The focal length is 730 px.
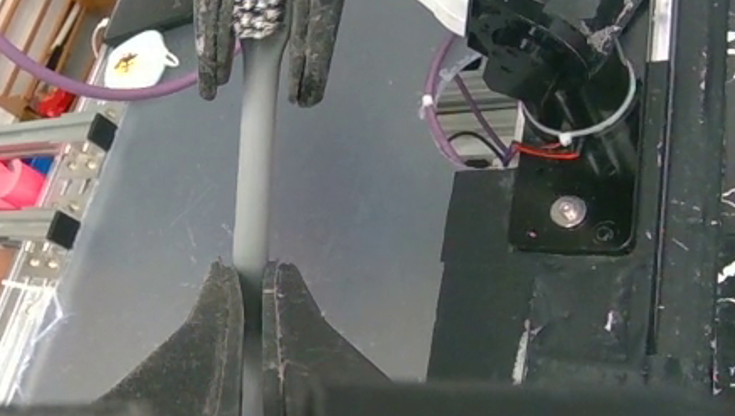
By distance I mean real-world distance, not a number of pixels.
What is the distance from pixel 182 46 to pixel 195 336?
666 millimetres

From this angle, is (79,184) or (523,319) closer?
(523,319)

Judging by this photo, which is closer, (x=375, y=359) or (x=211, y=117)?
(x=375, y=359)

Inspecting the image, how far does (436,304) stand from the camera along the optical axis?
0.46 metres

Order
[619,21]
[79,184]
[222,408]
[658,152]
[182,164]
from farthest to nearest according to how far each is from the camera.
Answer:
[79,184] > [182,164] > [658,152] > [619,21] > [222,408]

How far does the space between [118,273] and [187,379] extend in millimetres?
574

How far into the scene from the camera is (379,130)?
0.55 meters

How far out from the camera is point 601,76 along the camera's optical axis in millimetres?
423

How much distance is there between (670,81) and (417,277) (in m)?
0.19

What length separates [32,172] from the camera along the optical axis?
2.457 feet

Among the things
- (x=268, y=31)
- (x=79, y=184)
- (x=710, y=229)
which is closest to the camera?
(x=268, y=31)

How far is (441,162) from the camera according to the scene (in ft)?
1.67

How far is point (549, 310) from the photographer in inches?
16.92

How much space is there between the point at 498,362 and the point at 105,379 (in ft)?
1.06

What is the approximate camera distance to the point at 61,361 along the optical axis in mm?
605

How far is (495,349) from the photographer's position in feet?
1.42

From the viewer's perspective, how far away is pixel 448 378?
438mm

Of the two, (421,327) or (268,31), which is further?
(421,327)

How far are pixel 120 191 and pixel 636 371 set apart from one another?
472 millimetres

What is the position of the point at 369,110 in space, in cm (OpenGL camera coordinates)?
(-0.1, 7.5, -56.3)

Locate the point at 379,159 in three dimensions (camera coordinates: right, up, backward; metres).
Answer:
(0.007, 0.036, -0.536)

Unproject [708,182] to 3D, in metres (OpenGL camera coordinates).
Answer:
(0.182, 0.014, -0.421)

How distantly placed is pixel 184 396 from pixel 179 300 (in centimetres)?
51.1
